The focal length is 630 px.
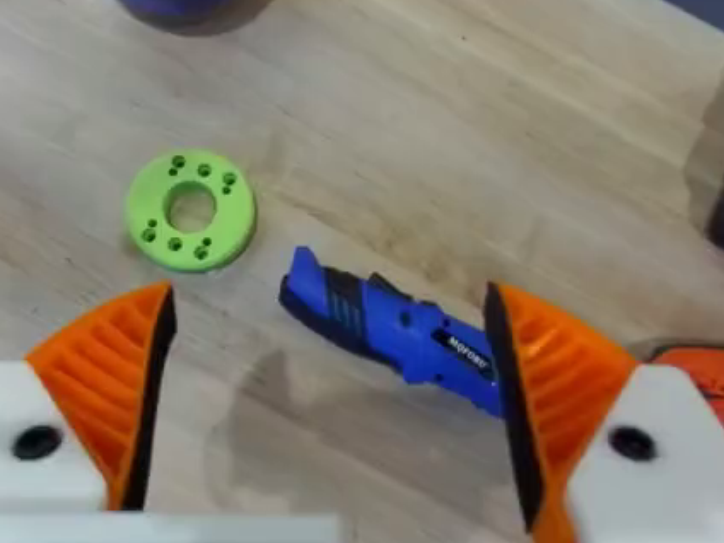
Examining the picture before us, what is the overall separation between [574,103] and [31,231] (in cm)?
42.3

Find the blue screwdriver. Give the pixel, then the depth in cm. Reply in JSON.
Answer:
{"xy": [391, 326], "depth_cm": 41.5}

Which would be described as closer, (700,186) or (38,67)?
(38,67)

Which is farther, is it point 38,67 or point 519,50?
point 519,50

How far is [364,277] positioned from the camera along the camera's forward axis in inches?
18.04

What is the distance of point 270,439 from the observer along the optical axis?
0.43 meters

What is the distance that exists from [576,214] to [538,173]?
0.04m

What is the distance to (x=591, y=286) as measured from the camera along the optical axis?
18.86 inches

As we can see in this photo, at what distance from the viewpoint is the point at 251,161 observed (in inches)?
18.26

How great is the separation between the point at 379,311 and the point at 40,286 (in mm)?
238

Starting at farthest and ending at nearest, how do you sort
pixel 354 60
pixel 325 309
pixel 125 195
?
pixel 354 60
pixel 125 195
pixel 325 309

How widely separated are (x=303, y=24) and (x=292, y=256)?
0.20 metres

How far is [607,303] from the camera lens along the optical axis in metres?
0.48

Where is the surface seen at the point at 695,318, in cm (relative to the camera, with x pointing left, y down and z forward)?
(-25.1, 3.6, 48.5)

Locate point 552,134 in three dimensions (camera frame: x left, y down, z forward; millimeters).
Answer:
(-148, -108, 499)

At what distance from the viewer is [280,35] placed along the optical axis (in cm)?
48.6

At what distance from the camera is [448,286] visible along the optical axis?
0.47 metres

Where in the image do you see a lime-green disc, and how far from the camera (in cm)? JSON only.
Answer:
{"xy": [190, 209], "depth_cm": 44.8}

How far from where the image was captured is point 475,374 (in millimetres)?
416
